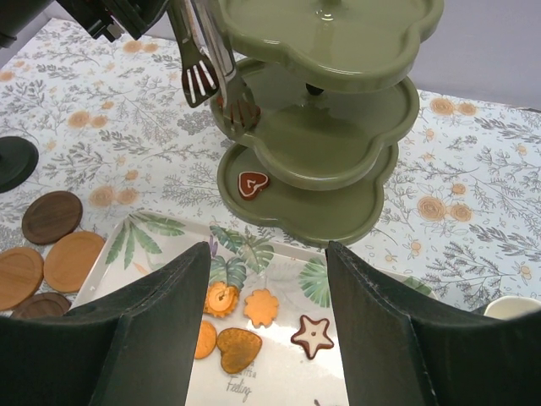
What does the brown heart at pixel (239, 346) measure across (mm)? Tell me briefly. Close to 46 mm.
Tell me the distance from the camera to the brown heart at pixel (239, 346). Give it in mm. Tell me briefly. About 386 mm from the camera.
